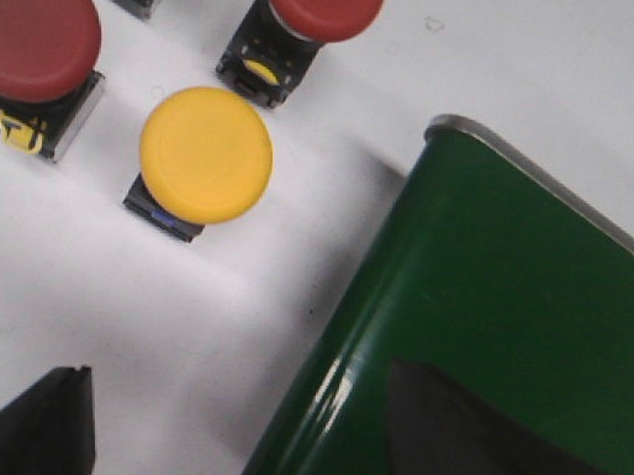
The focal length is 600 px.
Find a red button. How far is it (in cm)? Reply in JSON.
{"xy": [30, 48], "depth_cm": 15.9}
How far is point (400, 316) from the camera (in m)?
0.188
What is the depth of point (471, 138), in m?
0.194
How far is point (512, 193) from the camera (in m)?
0.196
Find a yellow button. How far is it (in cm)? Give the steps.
Pixel: (205, 141)
Opposite edges: (206, 88), (206, 223)
Size in pixels = 223 - 88 = 135 px
Actual size ≈ 3.8 cm
Distance = focal length × actual size / size in pixels = 600 × 3.8 / 135 = 16.9 cm
